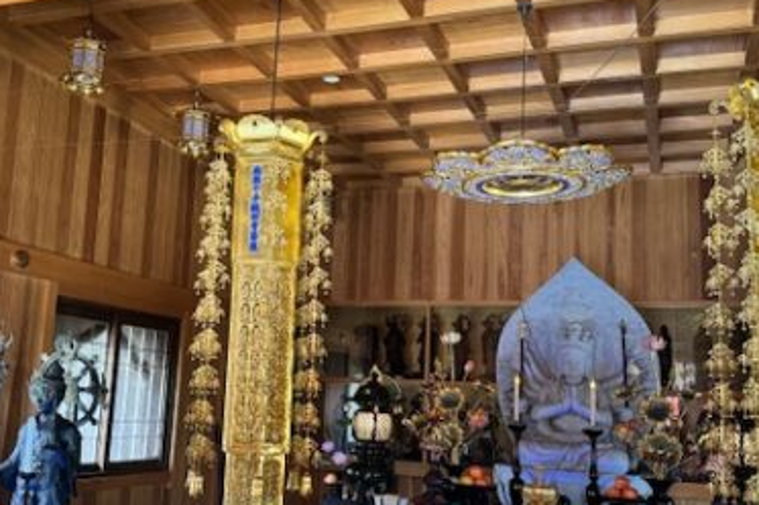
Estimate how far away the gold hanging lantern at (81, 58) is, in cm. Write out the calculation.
Edge pixels: (88, 27), (83, 96)
Real size ≈ 35.0 cm
Apparent size = √((88 - 83)² + (96 - 27)²) = 69 px
Focal length ≈ 800 px
Depth = focal length · real size / apparent size = 800 · 35.0 / 69 = 405.8 cm
